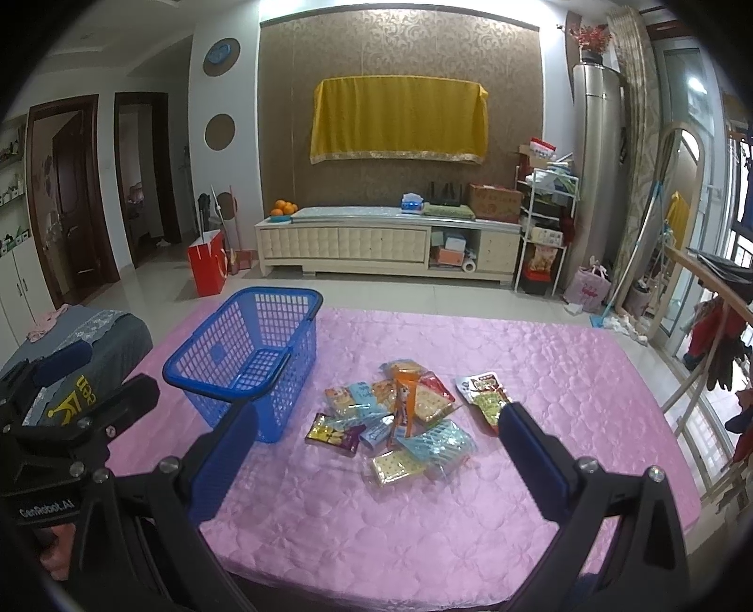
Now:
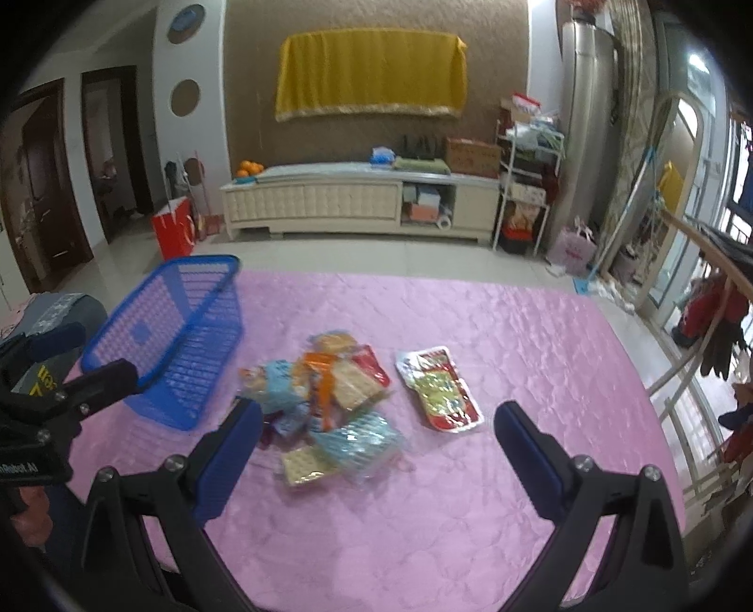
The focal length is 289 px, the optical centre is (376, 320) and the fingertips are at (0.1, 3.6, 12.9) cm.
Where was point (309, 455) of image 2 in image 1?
[396, 459]
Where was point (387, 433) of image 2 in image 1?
[460, 438]
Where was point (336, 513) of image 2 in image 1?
[421, 506]
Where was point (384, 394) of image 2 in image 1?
[452, 408]
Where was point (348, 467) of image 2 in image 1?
[431, 467]
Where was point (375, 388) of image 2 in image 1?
[445, 403]
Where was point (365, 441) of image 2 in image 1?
[444, 445]
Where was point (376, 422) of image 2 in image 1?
[450, 430]
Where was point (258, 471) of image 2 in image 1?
[347, 475]
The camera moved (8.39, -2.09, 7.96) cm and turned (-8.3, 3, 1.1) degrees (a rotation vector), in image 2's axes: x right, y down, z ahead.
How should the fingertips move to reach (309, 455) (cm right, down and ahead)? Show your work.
Same point in image 1: (396, 459)
Lens distortion: too large to triangulate
Depth by eye ≈ 28.8 cm
Right of the camera ≈ -7.5 cm
Down from the camera ≈ 15.0 cm
Offset = (right, down, depth) − fingertips = (-7.5, 15.0, 28.8) − (0.1, 3.6, 12.9) = (-7.6, 11.4, 15.9) cm
Between the fingers? no
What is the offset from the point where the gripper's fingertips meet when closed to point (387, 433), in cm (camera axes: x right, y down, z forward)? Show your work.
Same point in image 1: (460, 438)
Lens distortion: too large to triangulate
Depth by eye ≈ 28.9 cm
Right of the camera ≈ 1.1 cm
Down from the camera ≈ 12.0 cm
Offset = (right, down, depth) − fingertips = (1.1, 12.0, 28.9) − (0.1, 3.6, 12.9) = (1.0, 8.4, 16.0) cm
Between the fingers? no
